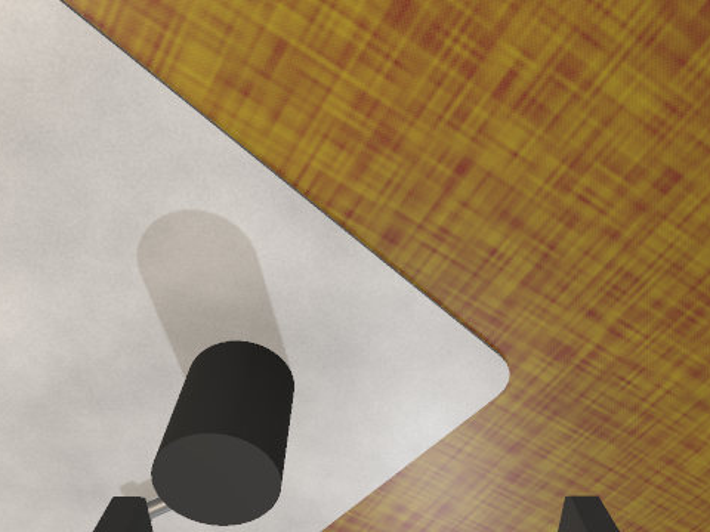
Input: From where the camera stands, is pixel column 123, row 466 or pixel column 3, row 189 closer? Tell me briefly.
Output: Closer: pixel column 3, row 189
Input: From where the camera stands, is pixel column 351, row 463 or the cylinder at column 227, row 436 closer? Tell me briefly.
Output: Closer: the cylinder at column 227, row 436
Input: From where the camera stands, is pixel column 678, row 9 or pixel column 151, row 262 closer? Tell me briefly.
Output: Closer: pixel column 678, row 9
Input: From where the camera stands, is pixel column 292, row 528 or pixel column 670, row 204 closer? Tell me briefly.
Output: Closer: pixel column 670, row 204
